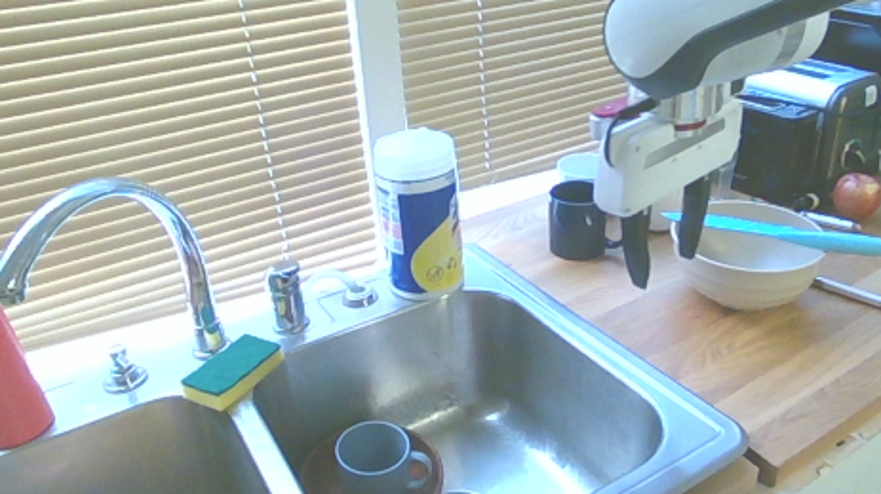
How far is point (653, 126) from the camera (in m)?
0.681
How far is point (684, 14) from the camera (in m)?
0.520
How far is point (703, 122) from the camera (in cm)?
70.9
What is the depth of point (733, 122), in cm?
77.2
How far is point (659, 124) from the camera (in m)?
0.686
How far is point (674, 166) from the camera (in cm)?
71.8
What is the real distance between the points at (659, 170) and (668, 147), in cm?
2.5
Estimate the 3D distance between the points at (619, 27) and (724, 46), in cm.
8.0
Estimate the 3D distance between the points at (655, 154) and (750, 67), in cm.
13.8
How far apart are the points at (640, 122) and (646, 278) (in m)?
0.163
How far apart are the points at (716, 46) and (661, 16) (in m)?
0.045
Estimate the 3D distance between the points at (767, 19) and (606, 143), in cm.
21.2
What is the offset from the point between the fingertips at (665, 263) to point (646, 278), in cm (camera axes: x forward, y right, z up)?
-3.9, -3.0, -1.1
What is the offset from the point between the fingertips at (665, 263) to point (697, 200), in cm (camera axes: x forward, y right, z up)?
-0.6, 3.2, 6.5
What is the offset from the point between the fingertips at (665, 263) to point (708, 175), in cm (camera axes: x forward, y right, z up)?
-0.5, 4.4, 9.1
